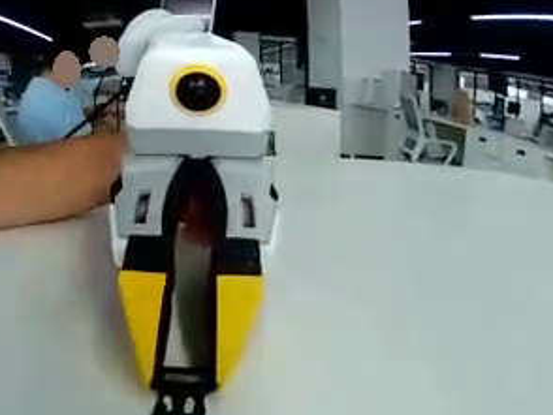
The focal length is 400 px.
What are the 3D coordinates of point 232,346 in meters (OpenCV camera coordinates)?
(-0.017, 0.058, 0.158)

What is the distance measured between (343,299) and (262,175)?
8.7 centimetres

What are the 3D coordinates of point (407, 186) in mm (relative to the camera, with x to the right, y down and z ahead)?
(186, -33, 542)

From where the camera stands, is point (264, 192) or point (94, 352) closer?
point (94, 352)

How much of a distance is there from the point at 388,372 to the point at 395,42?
5263 mm

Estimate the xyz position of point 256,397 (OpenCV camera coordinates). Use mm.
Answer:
(-5, 75, 146)

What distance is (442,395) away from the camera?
6.06 inches

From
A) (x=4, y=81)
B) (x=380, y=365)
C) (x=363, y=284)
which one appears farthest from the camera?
(x=4, y=81)

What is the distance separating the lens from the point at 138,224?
0.594ft

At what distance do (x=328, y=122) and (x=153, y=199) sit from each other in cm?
201.8

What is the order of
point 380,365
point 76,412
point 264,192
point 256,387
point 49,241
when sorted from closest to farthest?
point 76,412
point 256,387
point 380,365
point 264,192
point 49,241

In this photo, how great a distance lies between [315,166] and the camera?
24.21 inches

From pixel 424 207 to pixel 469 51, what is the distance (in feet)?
18.780

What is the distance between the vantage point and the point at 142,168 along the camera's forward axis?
0.648 ft

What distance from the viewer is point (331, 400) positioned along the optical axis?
0.487 ft

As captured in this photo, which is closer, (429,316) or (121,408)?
(121,408)

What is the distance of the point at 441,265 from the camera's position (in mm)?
291

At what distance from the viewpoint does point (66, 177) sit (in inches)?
12.26

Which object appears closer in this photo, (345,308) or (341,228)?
(345,308)

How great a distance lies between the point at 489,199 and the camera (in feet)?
1.751

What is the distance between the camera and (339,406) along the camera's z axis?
14.5cm

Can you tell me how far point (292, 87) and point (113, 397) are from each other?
578.6 centimetres

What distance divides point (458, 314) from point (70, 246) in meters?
0.280
